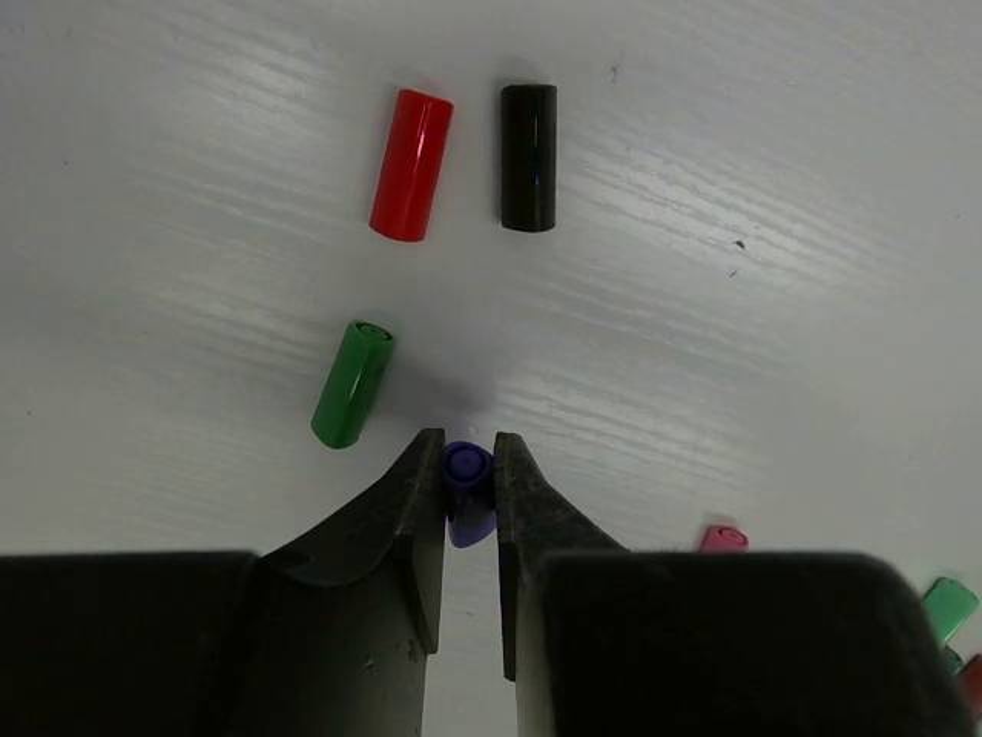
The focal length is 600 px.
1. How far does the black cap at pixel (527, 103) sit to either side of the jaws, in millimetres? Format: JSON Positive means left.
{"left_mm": -13}
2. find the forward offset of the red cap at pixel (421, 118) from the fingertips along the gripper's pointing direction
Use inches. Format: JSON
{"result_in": 1.5}
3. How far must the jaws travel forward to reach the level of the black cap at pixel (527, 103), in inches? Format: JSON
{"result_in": 1.7}
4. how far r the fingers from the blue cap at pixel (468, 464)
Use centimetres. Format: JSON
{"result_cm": 1.5}
